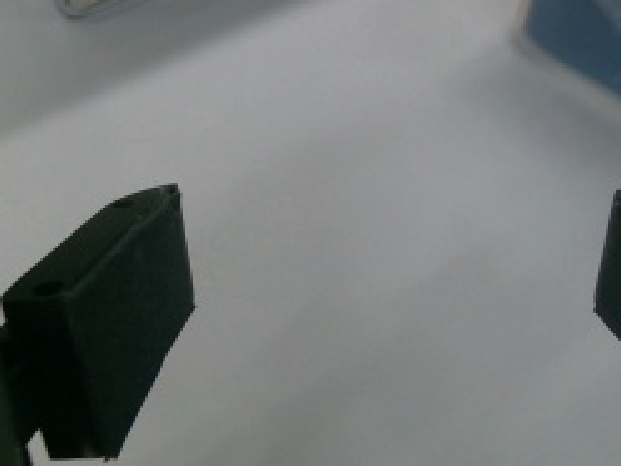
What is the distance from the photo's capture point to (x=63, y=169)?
196 mm

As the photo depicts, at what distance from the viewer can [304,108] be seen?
202 millimetres

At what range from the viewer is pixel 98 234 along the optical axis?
0.283 ft

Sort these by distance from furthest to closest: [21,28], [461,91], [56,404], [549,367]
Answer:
[21,28] > [461,91] > [549,367] > [56,404]

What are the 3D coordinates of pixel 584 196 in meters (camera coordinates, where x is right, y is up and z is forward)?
(0.092, 0.012, 0.173)

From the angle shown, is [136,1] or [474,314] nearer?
[474,314]

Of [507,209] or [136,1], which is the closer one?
[507,209]

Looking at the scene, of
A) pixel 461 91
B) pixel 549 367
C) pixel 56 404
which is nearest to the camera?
pixel 56 404

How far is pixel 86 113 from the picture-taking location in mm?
208

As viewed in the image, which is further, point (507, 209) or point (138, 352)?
point (507, 209)

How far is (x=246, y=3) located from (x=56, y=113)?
8.9 cm

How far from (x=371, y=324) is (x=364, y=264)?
20mm

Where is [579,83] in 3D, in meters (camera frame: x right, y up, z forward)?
(0.103, 0.057, 0.198)

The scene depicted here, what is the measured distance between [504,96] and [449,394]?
0.373 ft

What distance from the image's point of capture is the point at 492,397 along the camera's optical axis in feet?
0.475

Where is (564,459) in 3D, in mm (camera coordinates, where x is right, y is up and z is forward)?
(66, -59, 135)

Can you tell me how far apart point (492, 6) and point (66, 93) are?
17.5 centimetres

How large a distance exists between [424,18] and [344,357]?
0.146m

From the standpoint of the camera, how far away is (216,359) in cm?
15.7

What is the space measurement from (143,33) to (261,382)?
155 millimetres

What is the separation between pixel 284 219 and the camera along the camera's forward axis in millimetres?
179

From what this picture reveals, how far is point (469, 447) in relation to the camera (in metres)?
0.139

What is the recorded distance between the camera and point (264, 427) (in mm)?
147
